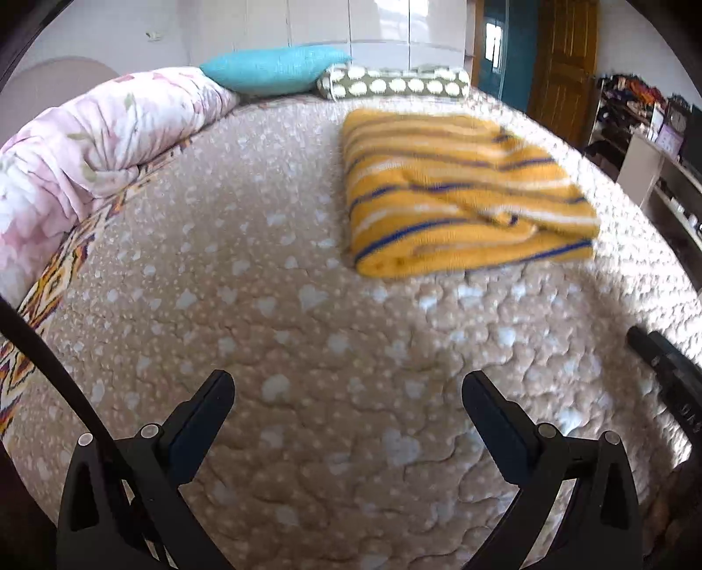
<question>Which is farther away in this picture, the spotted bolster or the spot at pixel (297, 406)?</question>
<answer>the spotted bolster</answer>
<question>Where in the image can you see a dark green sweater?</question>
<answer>not in this picture</answer>
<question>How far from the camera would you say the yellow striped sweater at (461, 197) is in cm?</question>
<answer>roughly 15.6 cm</answer>
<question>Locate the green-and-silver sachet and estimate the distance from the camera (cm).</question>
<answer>not found</answer>
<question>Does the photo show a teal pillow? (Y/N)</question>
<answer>Y</answer>
